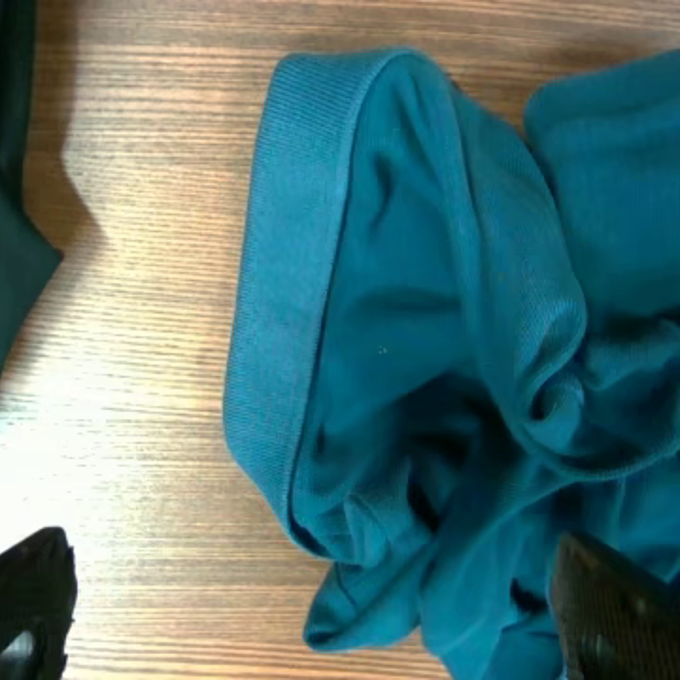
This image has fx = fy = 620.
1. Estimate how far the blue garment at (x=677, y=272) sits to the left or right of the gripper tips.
Right 12.4 cm.
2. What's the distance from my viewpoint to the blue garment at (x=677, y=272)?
20.9 cm.
